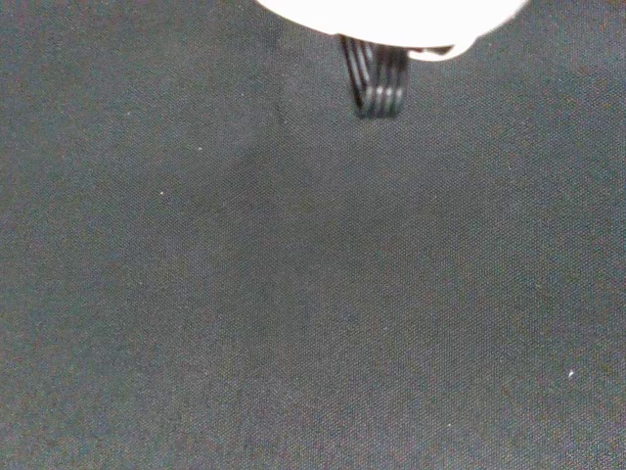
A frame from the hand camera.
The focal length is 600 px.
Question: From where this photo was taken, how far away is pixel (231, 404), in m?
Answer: Approximately 0.193 m

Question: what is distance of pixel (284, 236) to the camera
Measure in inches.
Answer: Approximately 7.9 in

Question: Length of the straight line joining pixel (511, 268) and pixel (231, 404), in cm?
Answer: Approximately 9.9 cm

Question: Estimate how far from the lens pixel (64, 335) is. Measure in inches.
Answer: Approximately 8.0 in

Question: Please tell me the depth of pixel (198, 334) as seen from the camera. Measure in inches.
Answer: Approximately 7.8 in

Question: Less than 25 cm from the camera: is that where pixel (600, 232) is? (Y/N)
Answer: Y

